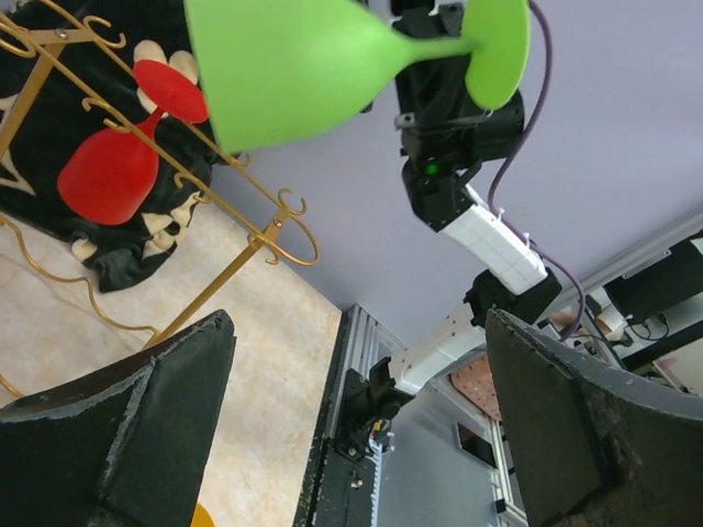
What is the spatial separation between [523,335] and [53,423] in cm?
10.4

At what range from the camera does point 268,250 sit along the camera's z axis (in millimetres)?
963

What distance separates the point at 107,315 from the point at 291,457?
13.76 inches

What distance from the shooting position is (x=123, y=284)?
24.71 inches

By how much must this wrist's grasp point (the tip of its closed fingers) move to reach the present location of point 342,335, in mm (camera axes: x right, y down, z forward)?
(-35, 144, 835)

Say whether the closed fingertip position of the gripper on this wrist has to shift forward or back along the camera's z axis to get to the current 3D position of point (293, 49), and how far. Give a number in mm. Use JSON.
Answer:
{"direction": "forward", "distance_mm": 49}

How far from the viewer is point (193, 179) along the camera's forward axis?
0.356 m

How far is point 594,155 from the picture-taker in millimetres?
832

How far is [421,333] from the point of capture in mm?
1124

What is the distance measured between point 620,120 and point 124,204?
2.750 feet

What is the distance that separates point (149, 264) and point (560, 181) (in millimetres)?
784

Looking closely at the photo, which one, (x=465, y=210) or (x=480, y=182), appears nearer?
(x=465, y=210)

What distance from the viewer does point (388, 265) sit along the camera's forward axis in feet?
3.343

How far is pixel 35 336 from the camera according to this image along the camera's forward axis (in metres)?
0.511

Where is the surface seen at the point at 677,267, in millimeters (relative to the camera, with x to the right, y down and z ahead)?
(742, 7, 984)

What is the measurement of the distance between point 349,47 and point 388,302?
0.896 meters

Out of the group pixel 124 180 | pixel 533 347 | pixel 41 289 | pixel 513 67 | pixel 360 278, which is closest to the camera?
pixel 533 347

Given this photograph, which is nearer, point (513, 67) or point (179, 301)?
point (513, 67)

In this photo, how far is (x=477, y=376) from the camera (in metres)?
1.156

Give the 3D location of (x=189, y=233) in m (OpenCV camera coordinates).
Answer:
(-0.316, -0.058, 0.807)

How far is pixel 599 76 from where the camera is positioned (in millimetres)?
755

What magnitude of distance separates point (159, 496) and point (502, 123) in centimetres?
42.1

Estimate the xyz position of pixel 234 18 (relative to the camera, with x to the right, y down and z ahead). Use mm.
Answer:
(-55, -111, 192)

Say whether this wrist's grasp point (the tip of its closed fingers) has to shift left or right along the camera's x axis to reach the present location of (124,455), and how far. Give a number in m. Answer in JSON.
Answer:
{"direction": "left", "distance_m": 0.045}

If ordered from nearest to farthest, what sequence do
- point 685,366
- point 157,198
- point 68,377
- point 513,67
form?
point 513,67, point 68,377, point 157,198, point 685,366

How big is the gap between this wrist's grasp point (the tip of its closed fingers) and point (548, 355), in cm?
6.6

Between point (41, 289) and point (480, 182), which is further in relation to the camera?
point (480, 182)
